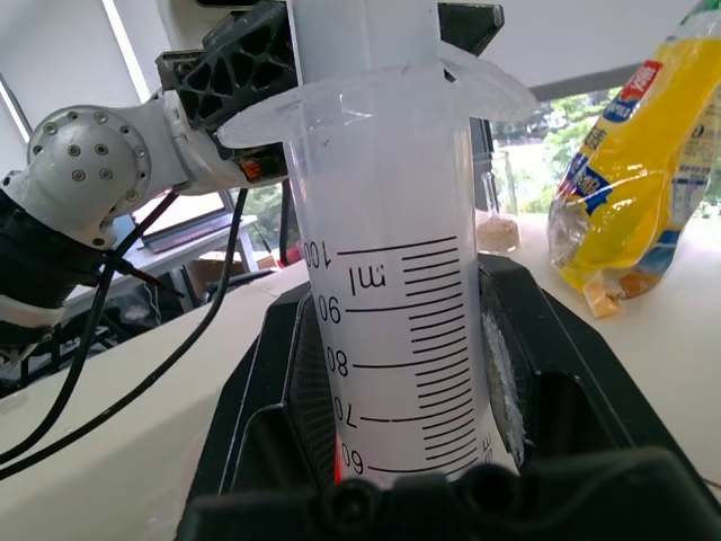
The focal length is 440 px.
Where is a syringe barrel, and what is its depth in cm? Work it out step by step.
Location: (381, 160)
Endpoints: (312, 290), (475, 265)
Size in pixels = sqrt((475 - 312)^2 + (290 - 265)^2) = 165 px
Real size ≈ 3.0 cm
Distance = focal length * real size / size in pixels = 440 * 3.0 / 165 = 8.0 cm
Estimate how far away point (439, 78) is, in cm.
7.4
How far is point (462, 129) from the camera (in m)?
0.078
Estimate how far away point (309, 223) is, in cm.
8.1
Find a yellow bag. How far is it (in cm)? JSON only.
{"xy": [634, 185], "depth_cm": 32.0}
